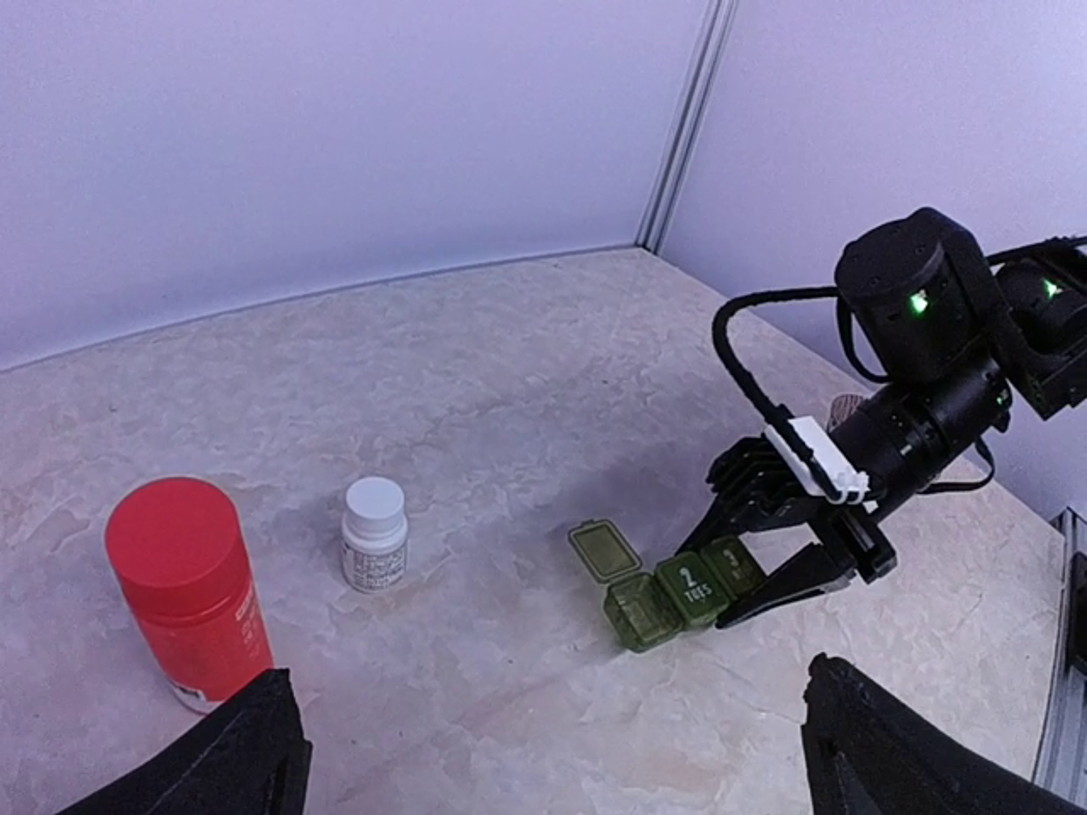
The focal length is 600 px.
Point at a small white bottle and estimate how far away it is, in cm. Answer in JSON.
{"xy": [376, 522], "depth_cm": 27.1}
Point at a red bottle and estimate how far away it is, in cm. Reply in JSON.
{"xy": [175, 547], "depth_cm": 17.4}
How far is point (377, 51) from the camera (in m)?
0.465
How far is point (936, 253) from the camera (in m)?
0.223
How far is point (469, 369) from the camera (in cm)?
49.6
